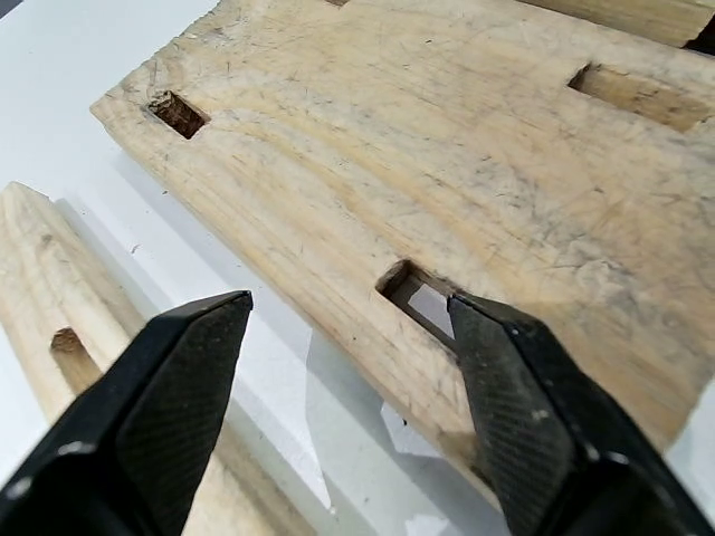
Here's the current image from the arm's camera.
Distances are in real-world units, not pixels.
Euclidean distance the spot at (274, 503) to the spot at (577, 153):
0.137 m
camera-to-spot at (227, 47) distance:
0.164 m
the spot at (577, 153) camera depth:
0.101 m
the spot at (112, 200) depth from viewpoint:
0.179 m
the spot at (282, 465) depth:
0.114 m
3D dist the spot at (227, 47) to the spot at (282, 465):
0.186 m
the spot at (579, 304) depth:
0.086 m
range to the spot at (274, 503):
0.100 m
